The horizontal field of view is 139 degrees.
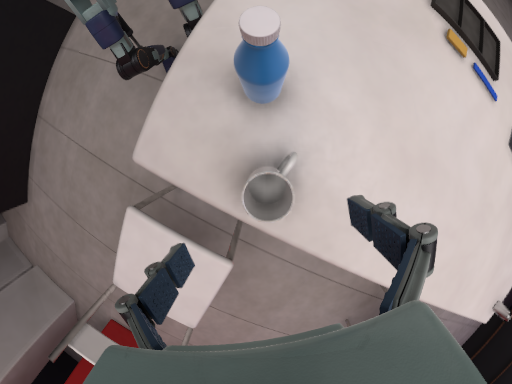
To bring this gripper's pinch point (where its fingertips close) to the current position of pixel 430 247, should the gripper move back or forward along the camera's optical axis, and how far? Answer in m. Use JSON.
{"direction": "back", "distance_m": 0.093}

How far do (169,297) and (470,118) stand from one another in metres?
0.63

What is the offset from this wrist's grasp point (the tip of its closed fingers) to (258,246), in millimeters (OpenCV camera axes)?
(6, 278, 1022)

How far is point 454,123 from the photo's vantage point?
0.974ft

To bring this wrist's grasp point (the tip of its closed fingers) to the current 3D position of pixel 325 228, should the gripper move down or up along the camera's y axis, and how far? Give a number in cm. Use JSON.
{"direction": "down", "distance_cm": 3.0}

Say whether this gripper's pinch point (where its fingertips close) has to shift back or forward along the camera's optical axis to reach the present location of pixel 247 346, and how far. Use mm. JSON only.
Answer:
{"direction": "back", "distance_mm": 121}

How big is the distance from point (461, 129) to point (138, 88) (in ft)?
4.63

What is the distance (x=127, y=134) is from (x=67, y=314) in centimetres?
208.2

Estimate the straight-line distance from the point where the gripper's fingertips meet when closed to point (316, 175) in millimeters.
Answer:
205

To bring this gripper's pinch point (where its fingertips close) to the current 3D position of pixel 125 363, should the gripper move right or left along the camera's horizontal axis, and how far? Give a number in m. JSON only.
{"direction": "left", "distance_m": 0.044}

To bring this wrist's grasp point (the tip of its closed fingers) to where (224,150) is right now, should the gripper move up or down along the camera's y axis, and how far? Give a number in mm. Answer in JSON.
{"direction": "up", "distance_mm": 102}

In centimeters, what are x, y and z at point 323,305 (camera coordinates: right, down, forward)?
(47.4, 79.8, 128.9)

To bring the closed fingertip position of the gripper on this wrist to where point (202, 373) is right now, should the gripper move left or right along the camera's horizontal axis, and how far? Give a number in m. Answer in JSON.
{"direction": "left", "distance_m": 0.020}

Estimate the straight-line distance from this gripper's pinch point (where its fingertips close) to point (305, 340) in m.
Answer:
0.13

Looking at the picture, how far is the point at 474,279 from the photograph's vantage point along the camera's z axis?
39.3 centimetres

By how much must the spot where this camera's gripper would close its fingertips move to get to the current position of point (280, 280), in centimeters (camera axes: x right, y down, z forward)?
(14.5, 51.9, 107.6)

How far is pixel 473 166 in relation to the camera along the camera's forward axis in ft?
1.03

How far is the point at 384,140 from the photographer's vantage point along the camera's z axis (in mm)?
319

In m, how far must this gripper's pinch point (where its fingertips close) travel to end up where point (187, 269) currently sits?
0.07

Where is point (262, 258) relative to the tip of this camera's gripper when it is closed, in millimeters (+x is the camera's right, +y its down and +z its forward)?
(30, 357, 1040)
